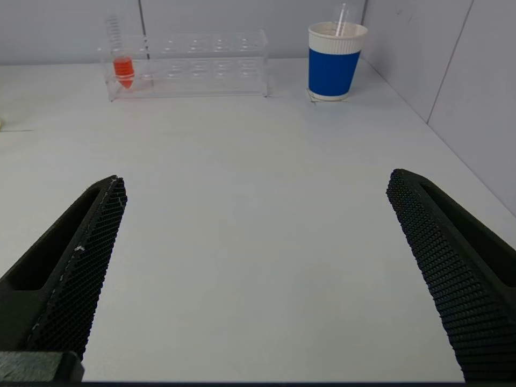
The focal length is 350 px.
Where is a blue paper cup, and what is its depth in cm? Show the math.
Location: (333, 50)
Opposite edges: (309, 61), (357, 61)
Apparent size = 357 - 309 = 48 px
Real size ~ 6.4 cm
Depth = focal length * real size / apparent size = 350 * 6.4 / 48 = 46.7 cm
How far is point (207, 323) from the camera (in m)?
0.236
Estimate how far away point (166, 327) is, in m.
0.234
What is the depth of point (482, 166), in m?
0.352
